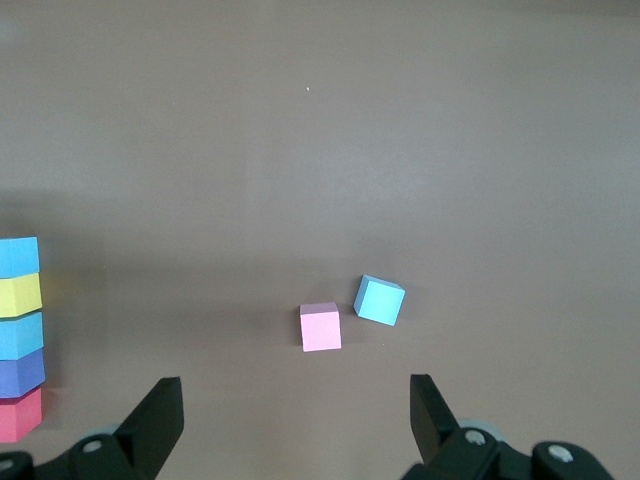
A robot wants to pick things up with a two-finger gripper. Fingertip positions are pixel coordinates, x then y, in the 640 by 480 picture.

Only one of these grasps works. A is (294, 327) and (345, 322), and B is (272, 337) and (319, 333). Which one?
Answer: A

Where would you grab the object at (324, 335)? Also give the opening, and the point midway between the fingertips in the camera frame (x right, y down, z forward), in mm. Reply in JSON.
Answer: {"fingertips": [[296, 327], [344, 323]], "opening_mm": 79, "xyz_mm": [-4, 138, 637]}

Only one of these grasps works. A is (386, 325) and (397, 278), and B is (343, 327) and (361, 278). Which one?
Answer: A

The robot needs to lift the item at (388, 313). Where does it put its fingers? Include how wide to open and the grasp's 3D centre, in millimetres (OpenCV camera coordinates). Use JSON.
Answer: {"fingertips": [[365, 321], [386, 273]], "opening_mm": 87, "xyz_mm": [88, 93, 640]}

